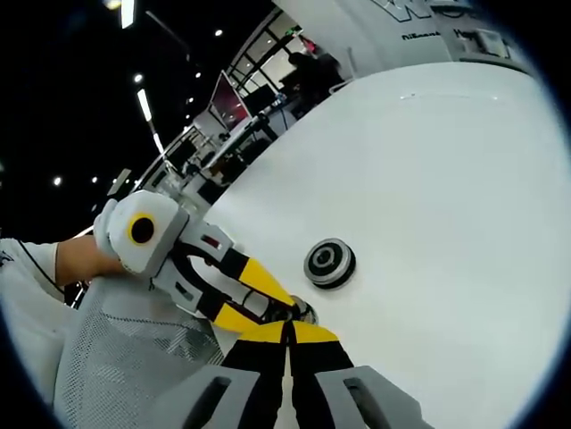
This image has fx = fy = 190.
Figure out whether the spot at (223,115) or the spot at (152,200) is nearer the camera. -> the spot at (152,200)
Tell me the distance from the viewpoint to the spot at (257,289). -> 13.5cm
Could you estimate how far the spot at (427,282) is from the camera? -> 10.0cm
